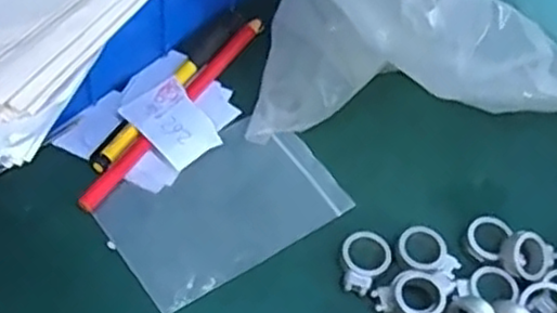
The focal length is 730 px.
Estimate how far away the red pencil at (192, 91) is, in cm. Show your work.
Edges: (259, 18), (82, 209)
Real size across the line of sight ≈ 15.1 cm
Size in pixels = √((259 − 82)² + (209 − 18)²) = 260 px
Depth = focal length × real size / size in pixels = 730 × 15.1 / 260 = 42.4 cm
